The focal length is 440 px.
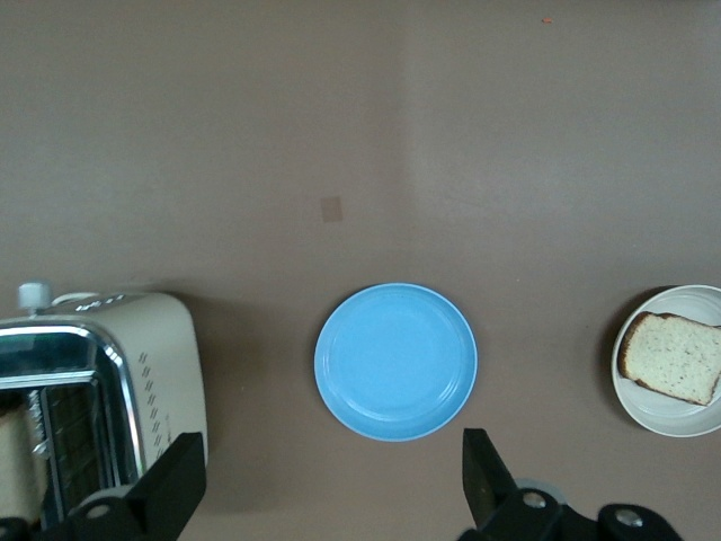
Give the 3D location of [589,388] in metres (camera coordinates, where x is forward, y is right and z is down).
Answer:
(0.567, 0.295, 0.148)

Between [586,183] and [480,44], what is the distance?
212 mm

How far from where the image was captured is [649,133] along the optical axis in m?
0.533

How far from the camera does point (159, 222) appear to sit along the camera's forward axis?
521 millimetres

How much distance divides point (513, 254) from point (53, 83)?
0.578m

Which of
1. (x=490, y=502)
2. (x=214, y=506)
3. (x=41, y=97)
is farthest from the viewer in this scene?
(x=214, y=506)

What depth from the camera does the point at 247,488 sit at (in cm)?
56.4

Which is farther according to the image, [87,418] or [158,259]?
[158,259]

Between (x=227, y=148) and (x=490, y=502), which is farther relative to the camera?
(x=227, y=148)

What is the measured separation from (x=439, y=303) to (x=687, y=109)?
0.387m

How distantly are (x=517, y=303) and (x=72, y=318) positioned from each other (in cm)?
47.7

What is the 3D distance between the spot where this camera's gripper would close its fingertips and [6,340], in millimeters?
335

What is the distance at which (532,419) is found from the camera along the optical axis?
56.9 cm

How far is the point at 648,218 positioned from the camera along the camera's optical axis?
0.545 metres

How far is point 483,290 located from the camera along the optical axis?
547 mm

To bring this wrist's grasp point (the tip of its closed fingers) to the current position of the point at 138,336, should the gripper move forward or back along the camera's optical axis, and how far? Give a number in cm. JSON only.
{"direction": "forward", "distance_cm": 23.3}

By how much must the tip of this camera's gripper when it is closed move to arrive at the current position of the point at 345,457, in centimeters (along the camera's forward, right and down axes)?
(40.0, -1.4, 17.3)

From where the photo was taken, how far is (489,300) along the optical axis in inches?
21.61

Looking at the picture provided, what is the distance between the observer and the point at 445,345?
1.781ft

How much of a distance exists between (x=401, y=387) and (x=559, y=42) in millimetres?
459

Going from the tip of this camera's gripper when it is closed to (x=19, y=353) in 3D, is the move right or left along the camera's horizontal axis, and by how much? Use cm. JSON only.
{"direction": "left", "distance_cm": 26.9}

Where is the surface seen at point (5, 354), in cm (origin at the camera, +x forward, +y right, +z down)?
(35.1, -29.1, 6.4)

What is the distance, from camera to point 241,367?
546 millimetres

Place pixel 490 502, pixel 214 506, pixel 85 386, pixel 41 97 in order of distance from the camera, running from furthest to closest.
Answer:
pixel 214 506, pixel 41 97, pixel 85 386, pixel 490 502

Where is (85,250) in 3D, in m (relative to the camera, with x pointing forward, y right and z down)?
(0.521, -0.336, -0.030)

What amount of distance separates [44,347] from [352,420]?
1.094 feet

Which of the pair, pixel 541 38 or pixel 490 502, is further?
pixel 541 38
